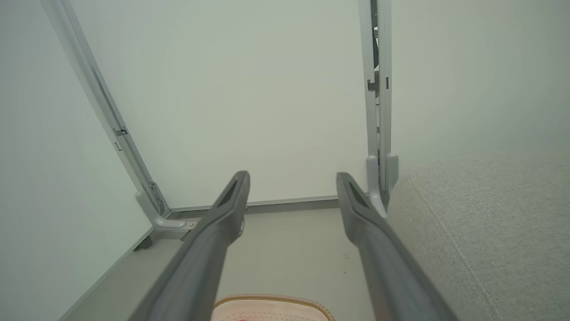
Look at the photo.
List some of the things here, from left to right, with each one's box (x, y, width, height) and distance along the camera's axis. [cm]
1. white partition panel: [72, 0, 296, 208], 78.7 cm
2. gray fabric sofa: [387, 151, 183, 170], 27.8 cm
3. white partition panel: [391, 0, 179, 172], 63.4 cm

